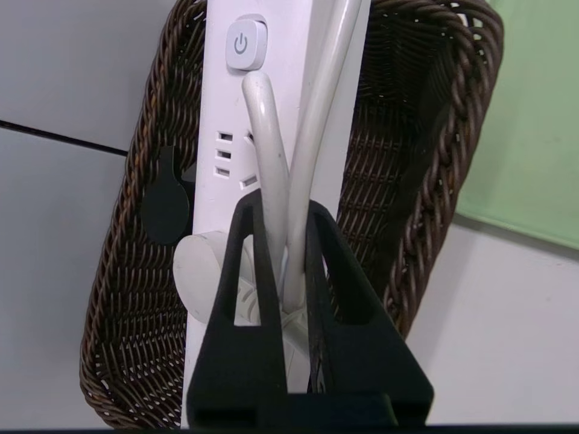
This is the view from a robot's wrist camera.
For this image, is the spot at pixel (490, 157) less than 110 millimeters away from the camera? no
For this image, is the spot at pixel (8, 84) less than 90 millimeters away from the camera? no
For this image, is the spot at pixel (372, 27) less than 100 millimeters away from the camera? no
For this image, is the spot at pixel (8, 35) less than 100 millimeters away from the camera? no
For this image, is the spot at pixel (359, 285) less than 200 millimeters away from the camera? yes
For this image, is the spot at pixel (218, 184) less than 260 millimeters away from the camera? yes
